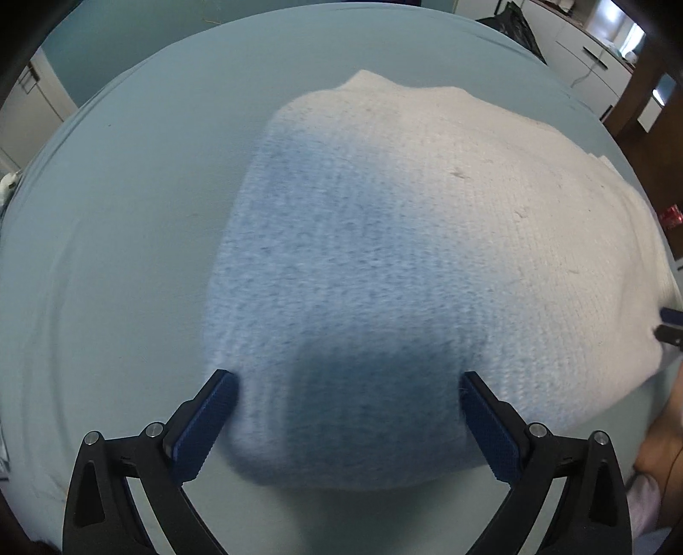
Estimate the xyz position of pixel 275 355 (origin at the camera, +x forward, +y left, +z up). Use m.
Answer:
(0.127, 0.035, -0.030)

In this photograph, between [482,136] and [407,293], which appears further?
[482,136]

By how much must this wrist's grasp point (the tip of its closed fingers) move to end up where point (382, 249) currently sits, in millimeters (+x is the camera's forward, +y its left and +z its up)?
(16, -21, 61)

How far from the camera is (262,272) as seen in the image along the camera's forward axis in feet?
0.474

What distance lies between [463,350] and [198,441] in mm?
128

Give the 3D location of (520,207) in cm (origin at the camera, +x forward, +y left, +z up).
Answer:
(16.6, -13.7, 6.9)

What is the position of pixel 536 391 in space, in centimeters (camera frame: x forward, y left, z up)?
(11.4, -10.9, -5.5)

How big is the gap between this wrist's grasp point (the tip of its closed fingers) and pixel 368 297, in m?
0.036

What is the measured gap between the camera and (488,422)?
0.274 feet

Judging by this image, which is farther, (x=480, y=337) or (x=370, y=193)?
(x=370, y=193)

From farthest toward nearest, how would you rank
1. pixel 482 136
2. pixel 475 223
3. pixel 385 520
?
pixel 482 136, pixel 475 223, pixel 385 520

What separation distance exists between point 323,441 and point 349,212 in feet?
0.421

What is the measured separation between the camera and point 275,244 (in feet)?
0.492

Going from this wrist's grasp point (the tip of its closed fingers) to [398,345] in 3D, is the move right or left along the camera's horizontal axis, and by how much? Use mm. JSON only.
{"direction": "right", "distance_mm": 26}

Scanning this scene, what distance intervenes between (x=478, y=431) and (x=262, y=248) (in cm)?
14.8

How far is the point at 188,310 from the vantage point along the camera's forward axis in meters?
0.157

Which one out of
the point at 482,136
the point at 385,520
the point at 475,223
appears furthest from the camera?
the point at 482,136

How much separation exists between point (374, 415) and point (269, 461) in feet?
0.193

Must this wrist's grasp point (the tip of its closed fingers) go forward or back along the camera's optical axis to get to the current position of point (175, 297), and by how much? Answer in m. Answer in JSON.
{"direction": "forward", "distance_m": 0.028}

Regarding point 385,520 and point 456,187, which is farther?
point 456,187

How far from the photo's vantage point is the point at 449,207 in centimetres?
16.0

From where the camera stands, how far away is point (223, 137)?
206 mm

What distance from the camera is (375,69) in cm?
23.5

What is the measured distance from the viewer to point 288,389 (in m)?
0.121

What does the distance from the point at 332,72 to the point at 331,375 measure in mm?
321

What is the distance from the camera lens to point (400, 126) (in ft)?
0.631

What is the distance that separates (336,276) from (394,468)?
0.106 m
